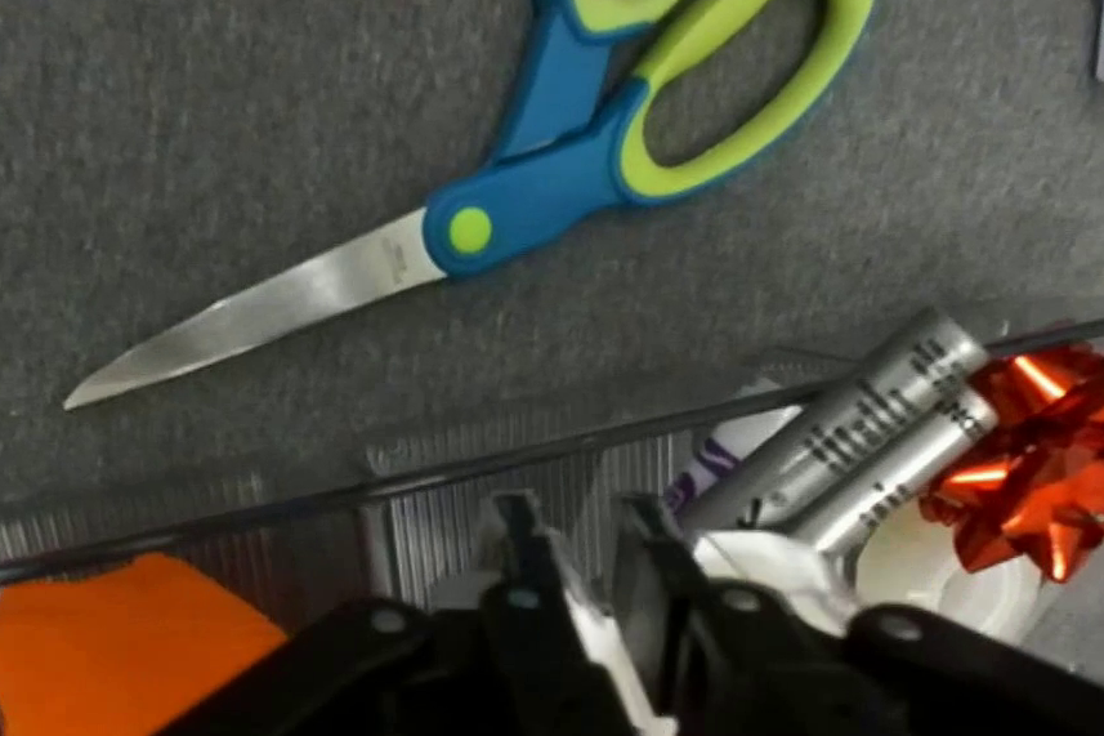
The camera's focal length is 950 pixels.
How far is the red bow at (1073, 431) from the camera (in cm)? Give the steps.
Actual size ≈ 5.3 cm
Edges: (1073, 347), (1073, 575)
Size in the image = 575 - 347 = 228 px
Depth = focal length * actual size / size in the image = 950 * 5.3 / 228 = 22.1 cm
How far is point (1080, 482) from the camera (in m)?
0.211
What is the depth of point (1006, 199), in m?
0.266
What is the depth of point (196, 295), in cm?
20.2
